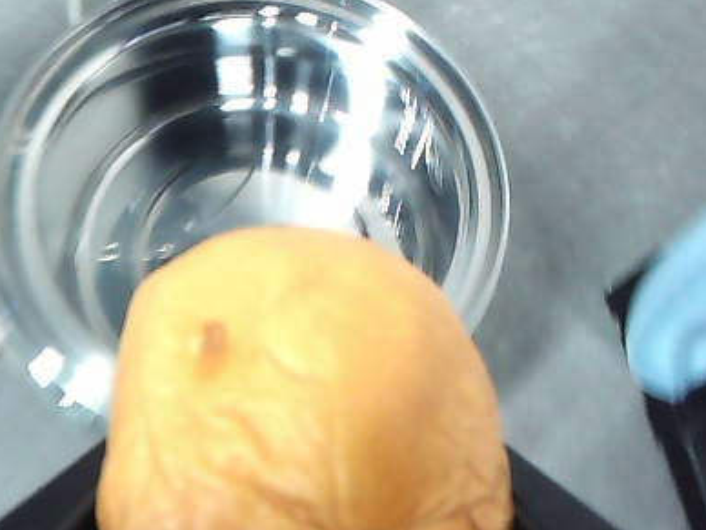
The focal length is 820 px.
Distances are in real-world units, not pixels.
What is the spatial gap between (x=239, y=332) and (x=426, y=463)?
0.078 ft

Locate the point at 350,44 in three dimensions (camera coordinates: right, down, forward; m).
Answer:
(-0.001, -0.110, 0.410)

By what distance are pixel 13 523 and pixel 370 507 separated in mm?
36

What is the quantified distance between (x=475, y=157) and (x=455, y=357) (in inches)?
12.06

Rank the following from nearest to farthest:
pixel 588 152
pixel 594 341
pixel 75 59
pixel 75 59 → pixel 594 341 → pixel 588 152

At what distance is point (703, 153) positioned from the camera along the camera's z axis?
557 millimetres

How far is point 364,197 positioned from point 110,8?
0.566 feet

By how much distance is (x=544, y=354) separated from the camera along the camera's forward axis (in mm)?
502

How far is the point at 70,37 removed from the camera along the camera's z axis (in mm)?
393

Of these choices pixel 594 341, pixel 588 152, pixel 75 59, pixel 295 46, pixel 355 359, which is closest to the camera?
pixel 355 359

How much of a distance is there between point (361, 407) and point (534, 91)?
0.510 m

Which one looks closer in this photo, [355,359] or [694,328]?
[355,359]

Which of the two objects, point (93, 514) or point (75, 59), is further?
point (75, 59)

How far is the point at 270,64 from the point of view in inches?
17.19

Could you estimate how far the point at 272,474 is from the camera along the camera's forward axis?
0.080m

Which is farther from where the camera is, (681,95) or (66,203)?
(681,95)

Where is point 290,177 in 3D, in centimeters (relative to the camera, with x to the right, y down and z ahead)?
(-3.8, -5.3, 49.3)

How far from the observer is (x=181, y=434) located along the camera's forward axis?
83 mm

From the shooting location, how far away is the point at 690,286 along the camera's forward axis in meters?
0.431

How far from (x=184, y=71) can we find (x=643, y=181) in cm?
30.3

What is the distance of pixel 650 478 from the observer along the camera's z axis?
1.585 feet

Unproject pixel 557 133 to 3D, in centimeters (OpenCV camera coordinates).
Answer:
(13.4, -8.7, 55.3)

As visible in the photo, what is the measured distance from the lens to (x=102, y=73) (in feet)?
1.336
